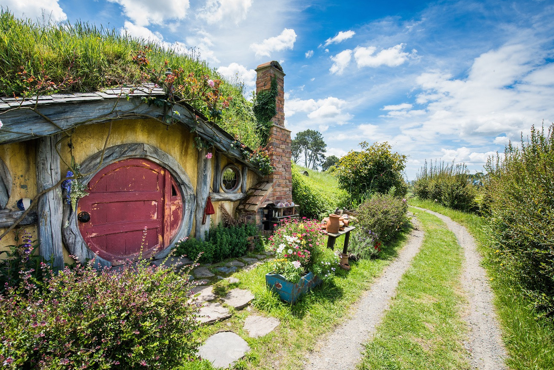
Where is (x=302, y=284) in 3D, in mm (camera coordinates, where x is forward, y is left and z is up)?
(4250, -418, -1682)

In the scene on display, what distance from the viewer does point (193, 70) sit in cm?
853

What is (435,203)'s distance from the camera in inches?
665

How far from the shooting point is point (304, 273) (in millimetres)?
4407

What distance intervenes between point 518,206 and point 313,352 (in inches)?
217

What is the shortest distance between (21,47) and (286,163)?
5.98 m

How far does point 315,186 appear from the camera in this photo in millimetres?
11475

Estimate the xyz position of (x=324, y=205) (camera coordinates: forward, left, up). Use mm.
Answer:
(9826, -1790, -800)

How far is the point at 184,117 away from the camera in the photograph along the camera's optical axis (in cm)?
494

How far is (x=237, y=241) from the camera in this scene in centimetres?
595

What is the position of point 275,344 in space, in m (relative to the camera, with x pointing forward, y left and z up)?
(3.17, 0.02, -2.03)

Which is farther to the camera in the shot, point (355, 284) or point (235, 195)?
point (235, 195)

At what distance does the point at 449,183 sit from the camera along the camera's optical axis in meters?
15.6

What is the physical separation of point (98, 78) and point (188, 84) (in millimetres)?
1615

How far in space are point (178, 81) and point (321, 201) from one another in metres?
6.48

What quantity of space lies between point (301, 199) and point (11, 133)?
7.74m

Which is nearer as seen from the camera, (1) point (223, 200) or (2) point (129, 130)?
(2) point (129, 130)

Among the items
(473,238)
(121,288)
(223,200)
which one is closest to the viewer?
(121,288)

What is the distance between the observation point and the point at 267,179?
7.20 metres

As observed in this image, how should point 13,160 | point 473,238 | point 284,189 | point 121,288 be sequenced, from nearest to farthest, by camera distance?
point 121,288 → point 13,160 → point 284,189 → point 473,238

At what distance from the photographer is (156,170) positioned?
502 centimetres

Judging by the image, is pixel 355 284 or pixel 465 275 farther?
pixel 465 275

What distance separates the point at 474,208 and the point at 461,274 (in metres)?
10.3
